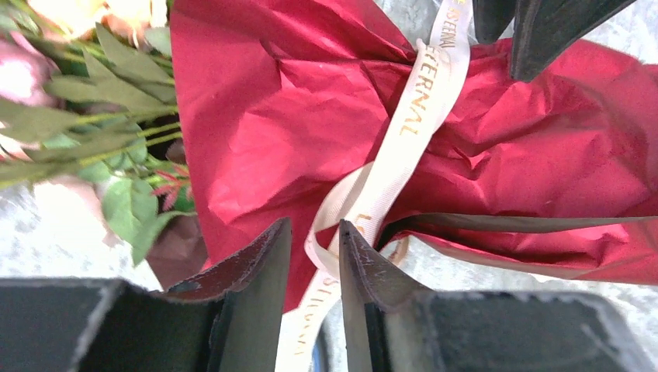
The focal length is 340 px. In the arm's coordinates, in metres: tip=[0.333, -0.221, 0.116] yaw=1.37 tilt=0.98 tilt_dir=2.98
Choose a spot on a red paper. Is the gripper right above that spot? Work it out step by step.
Red paper: at (293, 66)
Going straight down, the gripper lands at: (321, 225)
Error right in the image ≈ -0.015 m
Error up in the image ≈ 0.087 m
Image right, in the arm's axes = (cos(yaw), sin(yaw)) = (cos(1.37), sin(1.37)) = (0.199, 0.980)
Image up, in the arm's axes = (-sin(yaw), cos(yaw)) = (-0.980, 0.199)
Move = error right × image right + error up × image up = -0.015 × (0.199, 0.980) + 0.087 × (-0.980, 0.199) = (-0.088, 0.003) m
Target = tip + move = (0.333, -0.221) + (-0.088, 0.003) = (0.245, -0.218) m
Length of the move = √((-0.088)² + 0.003²) = 0.088 m
Lined up (within 0.02 m)? 0.088 ≥ 0.02, so no
